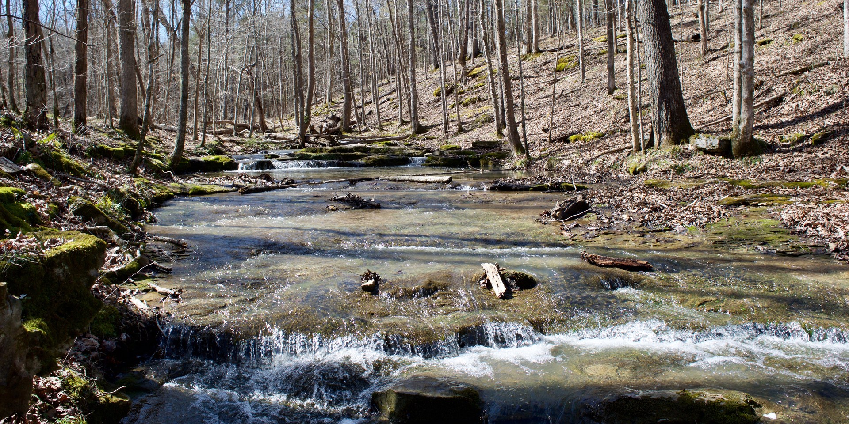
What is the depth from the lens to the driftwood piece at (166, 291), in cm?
509.4
